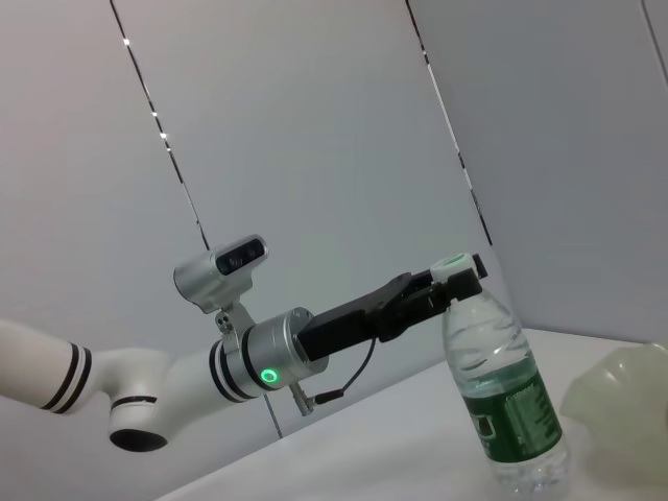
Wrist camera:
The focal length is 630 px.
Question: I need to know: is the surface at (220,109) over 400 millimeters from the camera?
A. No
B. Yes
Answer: B. Yes

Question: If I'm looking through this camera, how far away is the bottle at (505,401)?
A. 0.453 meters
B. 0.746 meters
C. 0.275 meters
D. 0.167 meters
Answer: A. 0.453 meters

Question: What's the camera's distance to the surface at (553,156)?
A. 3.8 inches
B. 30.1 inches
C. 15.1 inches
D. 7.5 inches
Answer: B. 30.1 inches

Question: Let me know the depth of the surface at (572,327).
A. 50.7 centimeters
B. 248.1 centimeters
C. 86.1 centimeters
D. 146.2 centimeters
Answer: C. 86.1 centimeters

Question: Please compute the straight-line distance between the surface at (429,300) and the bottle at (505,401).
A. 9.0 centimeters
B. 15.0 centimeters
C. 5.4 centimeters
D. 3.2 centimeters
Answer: A. 9.0 centimeters

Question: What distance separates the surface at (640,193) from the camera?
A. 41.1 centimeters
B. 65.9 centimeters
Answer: B. 65.9 centimeters

